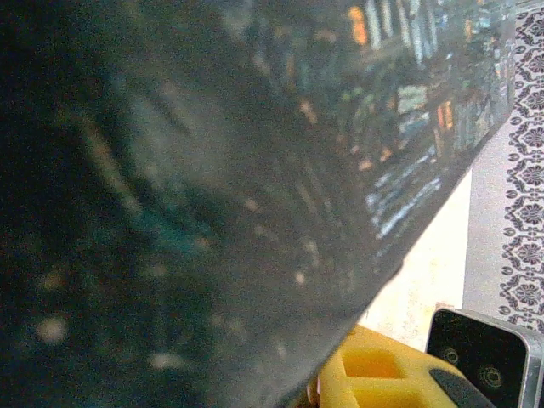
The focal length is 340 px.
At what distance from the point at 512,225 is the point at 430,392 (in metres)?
0.57

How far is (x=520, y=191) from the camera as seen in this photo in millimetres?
511

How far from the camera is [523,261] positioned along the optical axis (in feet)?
1.62

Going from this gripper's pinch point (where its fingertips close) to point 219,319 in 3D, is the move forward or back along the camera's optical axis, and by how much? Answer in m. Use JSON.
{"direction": "back", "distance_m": 0.055}

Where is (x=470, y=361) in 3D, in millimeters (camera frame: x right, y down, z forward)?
(91, 69, 147)

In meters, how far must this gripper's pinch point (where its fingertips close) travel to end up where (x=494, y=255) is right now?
0.56

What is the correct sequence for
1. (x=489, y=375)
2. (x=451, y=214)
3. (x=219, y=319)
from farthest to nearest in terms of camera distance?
(x=451, y=214) > (x=489, y=375) > (x=219, y=319)

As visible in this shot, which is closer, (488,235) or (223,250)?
(223,250)

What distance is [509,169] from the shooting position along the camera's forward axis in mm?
525

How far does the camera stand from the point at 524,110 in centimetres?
52.4

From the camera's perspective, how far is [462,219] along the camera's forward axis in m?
0.45

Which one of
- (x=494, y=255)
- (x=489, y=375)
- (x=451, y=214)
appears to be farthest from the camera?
(x=494, y=255)

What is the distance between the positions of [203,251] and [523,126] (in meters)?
0.65

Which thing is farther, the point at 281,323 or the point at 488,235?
the point at 488,235

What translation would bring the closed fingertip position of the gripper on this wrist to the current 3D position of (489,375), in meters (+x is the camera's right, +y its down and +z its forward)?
(0.094, 0.037, 0.046)

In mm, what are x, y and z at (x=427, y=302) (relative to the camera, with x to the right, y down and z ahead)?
(166, 98, 342)

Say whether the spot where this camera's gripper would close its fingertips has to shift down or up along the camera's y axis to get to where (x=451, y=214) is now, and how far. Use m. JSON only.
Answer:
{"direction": "up", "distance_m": 0.025}

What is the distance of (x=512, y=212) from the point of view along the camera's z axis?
1.684ft

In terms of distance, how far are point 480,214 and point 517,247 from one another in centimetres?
7.0

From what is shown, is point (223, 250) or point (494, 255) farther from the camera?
point (494, 255)

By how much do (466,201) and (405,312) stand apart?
10.03 inches

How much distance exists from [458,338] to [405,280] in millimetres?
140

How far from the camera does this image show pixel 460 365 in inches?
5.95

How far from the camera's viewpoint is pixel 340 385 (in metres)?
0.06

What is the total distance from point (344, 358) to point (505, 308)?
1.857 feet

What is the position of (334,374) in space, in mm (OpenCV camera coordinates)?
(12, 30, 60)

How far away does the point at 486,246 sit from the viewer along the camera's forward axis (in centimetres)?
52.7
